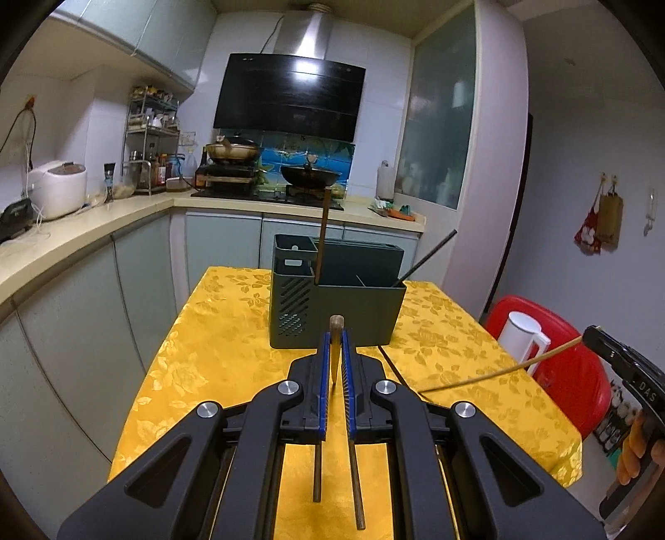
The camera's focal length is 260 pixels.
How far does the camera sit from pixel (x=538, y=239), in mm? The camera is 1663 millimeters from pixel (x=538, y=239).
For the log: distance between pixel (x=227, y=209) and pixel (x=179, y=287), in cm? Roughly 48.2 centimeters.
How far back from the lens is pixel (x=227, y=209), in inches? 40.5 inches, roughly.
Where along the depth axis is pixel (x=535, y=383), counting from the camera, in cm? Roughly 35.1 centimeters from the viewpoint.
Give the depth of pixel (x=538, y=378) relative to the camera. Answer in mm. Its depth is about 580 millimeters.
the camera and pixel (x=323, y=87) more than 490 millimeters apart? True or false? true
